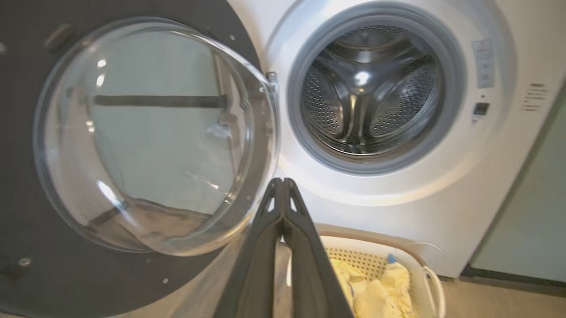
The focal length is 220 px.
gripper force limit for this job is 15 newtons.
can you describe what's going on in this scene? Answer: a white front-loading machine stands with its round door open and its metal drum looking empty. below it on the floor is a light-coloured basket with yellow cloth inside, and a dark gripper reaches in from the bottom of the view.
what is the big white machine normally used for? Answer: washing clothes
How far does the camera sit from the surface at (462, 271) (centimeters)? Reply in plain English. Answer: The surface at (462, 271) lies at roughly 56.2 cm from the camera.
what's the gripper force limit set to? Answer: the gripper force limit is 15 newtons.
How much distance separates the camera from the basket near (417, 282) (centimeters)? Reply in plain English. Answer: The camera is separated from the basket near (417, 282) by 48.1 cm.
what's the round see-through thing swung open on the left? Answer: it's the open door of a front-loading washing machine.
